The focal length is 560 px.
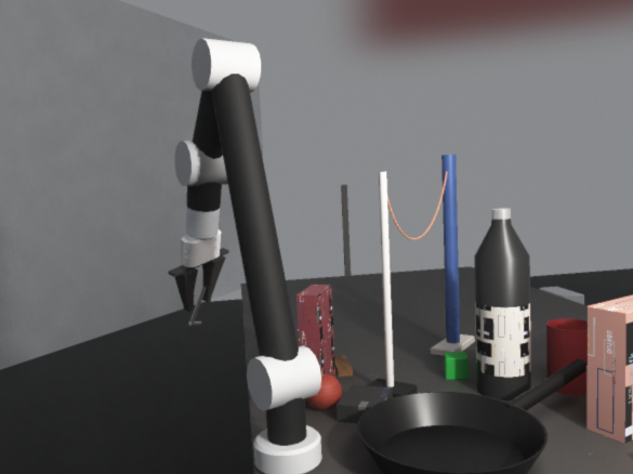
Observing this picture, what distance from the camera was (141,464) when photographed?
7.034ft

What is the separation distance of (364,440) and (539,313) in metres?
0.933

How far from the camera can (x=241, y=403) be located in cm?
270.7

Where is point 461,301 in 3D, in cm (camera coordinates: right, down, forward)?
(42.9, 19.1, 165.1)

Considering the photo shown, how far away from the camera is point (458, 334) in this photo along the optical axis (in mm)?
1188

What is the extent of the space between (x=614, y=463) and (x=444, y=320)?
74.5 cm

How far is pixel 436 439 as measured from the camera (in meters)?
0.777

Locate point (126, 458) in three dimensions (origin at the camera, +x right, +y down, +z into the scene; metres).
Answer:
(-0.752, 0.874, 2.203)

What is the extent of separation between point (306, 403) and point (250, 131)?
46.8cm

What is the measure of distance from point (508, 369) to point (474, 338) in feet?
1.097

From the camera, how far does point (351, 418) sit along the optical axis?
0.853 metres

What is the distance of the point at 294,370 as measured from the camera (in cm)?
70.9

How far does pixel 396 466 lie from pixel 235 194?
394mm

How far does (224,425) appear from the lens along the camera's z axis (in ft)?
8.063

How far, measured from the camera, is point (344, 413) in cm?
85.6

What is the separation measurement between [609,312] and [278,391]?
454mm

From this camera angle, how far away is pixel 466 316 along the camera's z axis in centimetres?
147.0

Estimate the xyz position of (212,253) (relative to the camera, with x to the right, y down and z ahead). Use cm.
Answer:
(-17.1, 2.8, 92.3)
